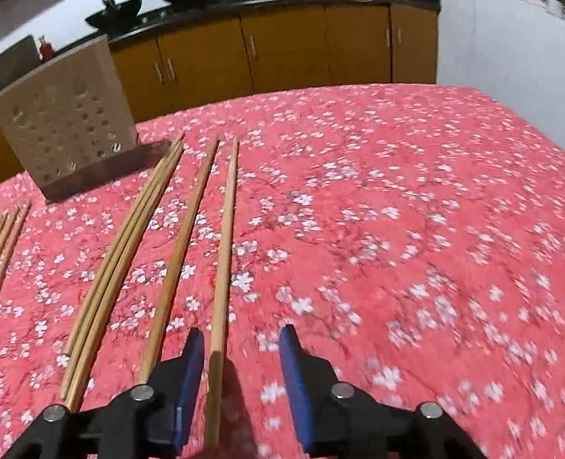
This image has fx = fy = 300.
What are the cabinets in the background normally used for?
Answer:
They are normally used for storing household items.
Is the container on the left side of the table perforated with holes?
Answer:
Yes, it has holes.
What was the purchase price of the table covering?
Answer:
The photo cannot show its price.
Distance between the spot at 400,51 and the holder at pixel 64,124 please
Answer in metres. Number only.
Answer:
1.714
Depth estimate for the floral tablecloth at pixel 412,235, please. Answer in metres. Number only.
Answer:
0.184
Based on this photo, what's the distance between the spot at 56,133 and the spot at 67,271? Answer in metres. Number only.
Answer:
0.146
